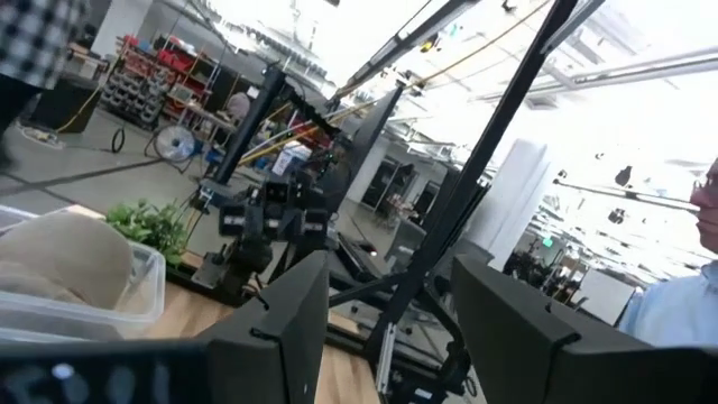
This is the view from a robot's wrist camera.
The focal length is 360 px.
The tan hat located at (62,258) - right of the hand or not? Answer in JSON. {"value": false}
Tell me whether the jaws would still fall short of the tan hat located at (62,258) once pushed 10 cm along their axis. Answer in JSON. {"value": true}
